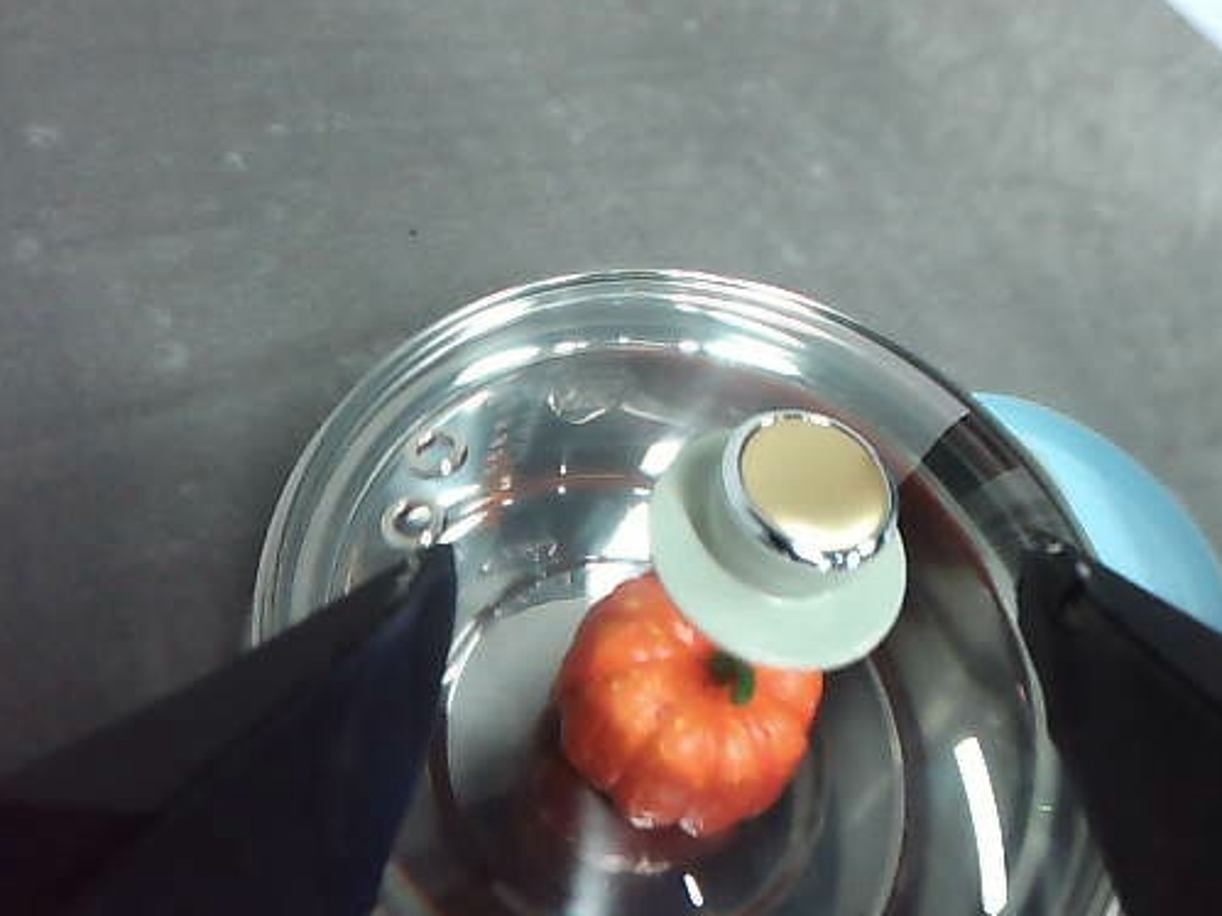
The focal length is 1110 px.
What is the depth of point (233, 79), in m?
0.585
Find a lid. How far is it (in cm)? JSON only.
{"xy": [517, 434], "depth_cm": 37.0}
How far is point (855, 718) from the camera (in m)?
0.411
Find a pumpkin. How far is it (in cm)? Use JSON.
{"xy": [691, 733], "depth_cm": 32.1}
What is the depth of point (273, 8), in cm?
63.4
